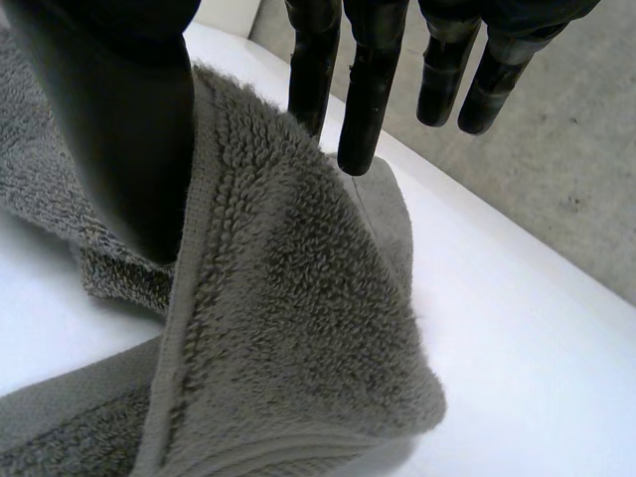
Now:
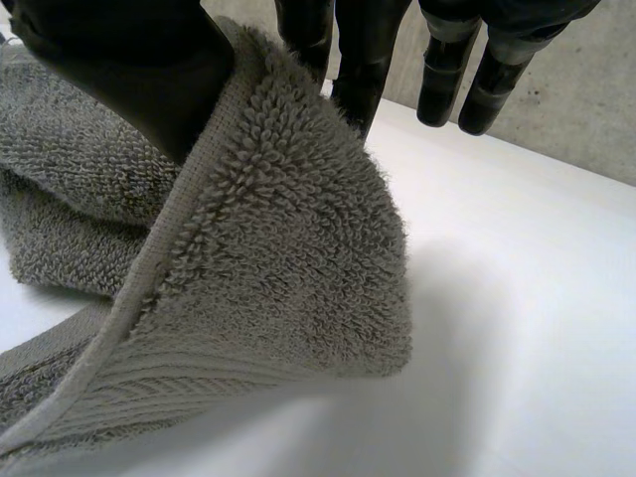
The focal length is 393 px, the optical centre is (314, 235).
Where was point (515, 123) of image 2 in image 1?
[548, 223]
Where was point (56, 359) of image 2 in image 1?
[117, 399]
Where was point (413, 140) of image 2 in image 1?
[452, 214]
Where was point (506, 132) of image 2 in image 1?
[537, 228]
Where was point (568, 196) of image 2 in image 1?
[588, 311]
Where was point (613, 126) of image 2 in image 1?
out of view
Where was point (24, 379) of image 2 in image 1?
[85, 420]
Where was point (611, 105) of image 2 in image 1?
out of view
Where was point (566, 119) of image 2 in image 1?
[599, 234]
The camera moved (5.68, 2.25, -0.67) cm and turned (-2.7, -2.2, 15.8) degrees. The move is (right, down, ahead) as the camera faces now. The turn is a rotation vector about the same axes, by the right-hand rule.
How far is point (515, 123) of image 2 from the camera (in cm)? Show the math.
Match in image 1: (548, 223)
Lens distortion: small
Without the rotation = (548, 223) rotated by (2.7, 2.2, -15.8) degrees = (555, 137)
Parallax in x = 555 - 515 = 40 px
Pixels from centre = 555 - 314 = 241 px
Depth = (focal length * move right - pixels from centre * move ahead) / parallax = (393 * 5.68 - 241 * (-0.67)) / 40 = (2232.24 - (-161.47)) / 40 = 2393.71 / 40 = 59.8 cm
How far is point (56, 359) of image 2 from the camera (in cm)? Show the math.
Match in image 1: (117, 399)
Lens distortion: small
Without the rotation = (117, 399) rotated by (2.7, 2.2, -15.8) degrees = (187, 419)
Parallax in x = 187 - 56 = 131 px
Pixels from centre = 187 - 314 = -127 px
Depth = (focal length * move right - pixels from centre * move ahead) / parallax = (393 * 5.68 - (-127) * (-0.67)) / 131 = (2232.24 - 85.09) / 131 = 2147.15 / 131 = 16.4 cm
